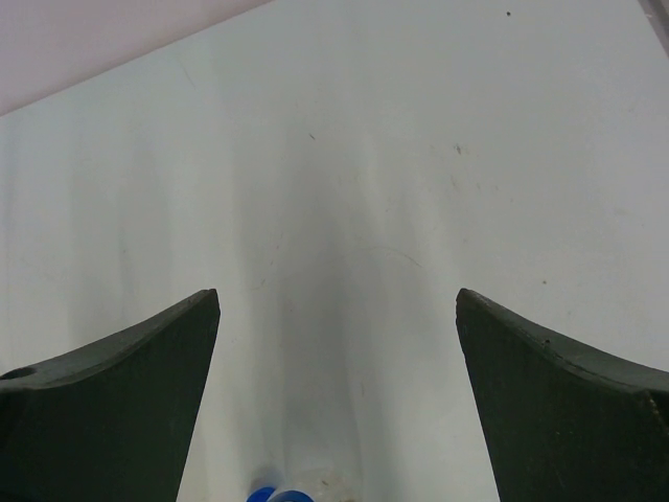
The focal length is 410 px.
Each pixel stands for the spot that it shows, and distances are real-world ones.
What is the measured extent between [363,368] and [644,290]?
0.214 meters

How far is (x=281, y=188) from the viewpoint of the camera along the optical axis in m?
0.386

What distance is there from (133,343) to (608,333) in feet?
1.023

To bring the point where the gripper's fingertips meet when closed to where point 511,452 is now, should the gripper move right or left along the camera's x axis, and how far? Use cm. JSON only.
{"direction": "right", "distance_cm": 4.5}

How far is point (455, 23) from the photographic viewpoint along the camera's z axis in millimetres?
380

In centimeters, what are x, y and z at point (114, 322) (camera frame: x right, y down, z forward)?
(-22.3, 6.8, 40.2)

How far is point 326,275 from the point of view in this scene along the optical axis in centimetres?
35.5

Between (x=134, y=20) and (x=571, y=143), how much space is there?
45.0 centimetres

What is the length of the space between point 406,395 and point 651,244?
8.38 inches

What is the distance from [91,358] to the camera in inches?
3.40

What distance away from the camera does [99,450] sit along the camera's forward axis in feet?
0.256

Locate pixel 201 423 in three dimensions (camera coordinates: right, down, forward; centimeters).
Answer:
(-12.0, 14.8, 35.4)

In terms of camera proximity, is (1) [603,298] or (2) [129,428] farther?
(1) [603,298]

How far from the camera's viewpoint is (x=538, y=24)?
0.358 m

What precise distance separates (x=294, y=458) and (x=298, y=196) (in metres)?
0.224

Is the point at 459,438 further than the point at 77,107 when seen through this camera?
No

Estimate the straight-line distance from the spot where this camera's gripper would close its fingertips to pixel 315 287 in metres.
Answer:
0.207

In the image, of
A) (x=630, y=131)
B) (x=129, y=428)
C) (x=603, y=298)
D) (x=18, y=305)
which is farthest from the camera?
(x=18, y=305)

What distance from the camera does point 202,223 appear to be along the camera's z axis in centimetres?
40.1

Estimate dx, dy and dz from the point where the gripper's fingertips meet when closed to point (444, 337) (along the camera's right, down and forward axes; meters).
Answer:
(0.083, 0.048, 0.168)

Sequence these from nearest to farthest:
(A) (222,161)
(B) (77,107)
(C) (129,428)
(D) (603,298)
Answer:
(C) (129,428) < (D) (603,298) < (A) (222,161) < (B) (77,107)

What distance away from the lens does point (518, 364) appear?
0.320 feet

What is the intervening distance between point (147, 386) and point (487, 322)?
9.2 cm

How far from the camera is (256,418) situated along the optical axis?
0.342 m

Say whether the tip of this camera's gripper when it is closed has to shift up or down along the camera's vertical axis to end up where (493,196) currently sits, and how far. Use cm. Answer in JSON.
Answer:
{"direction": "up", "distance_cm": 6.4}

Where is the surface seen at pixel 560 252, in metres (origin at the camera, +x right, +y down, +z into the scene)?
(0.169, -0.001, 0.310)

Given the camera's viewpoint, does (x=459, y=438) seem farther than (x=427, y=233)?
No
